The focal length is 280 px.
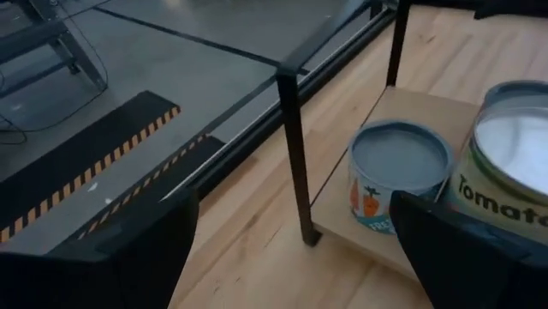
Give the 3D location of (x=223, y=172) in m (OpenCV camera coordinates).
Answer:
(-0.060, 0.017, 0.322)

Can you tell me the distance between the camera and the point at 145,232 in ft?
0.225

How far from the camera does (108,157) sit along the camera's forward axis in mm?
1682

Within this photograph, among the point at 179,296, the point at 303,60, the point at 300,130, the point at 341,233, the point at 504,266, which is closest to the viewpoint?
the point at 504,266

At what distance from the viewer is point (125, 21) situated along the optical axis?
3.398 metres

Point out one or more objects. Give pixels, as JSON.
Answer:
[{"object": "carrot can", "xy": [398, 184]}]

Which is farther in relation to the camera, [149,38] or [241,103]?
[149,38]

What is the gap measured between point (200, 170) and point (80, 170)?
1.681m

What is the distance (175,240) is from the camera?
0.278ft

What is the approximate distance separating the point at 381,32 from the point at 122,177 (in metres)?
1.522

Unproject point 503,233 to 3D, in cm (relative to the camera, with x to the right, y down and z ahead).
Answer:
(5.8, 2.0, 7.0)

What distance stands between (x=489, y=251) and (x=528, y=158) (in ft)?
0.300

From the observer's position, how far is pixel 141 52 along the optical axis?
2.708m

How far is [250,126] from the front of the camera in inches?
13.96

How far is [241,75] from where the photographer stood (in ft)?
6.961

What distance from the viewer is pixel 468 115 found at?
10.74 inches

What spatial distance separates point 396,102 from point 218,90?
73.09 inches

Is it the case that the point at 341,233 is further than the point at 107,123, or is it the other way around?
the point at 107,123
